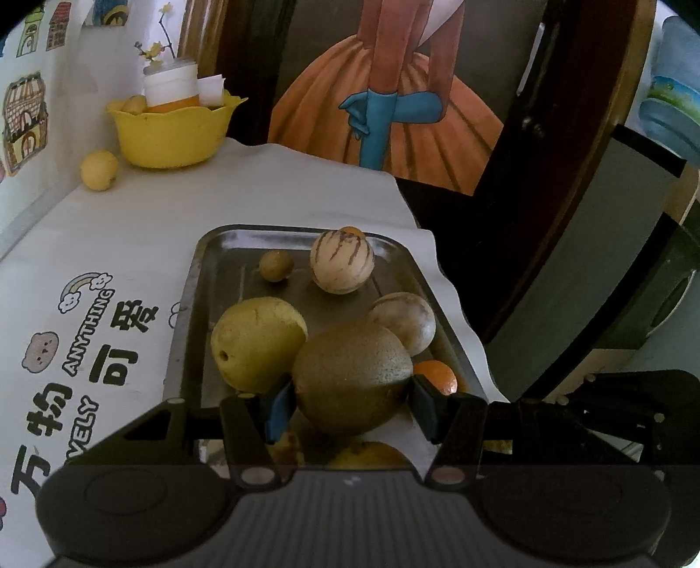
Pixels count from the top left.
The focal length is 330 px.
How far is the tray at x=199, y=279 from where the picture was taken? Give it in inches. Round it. 9 inches
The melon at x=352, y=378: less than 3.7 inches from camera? No
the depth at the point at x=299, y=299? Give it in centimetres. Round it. 26 centimetres
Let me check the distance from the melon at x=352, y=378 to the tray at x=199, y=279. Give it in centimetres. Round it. 17 centimetres
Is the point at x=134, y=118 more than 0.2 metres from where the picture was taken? Yes
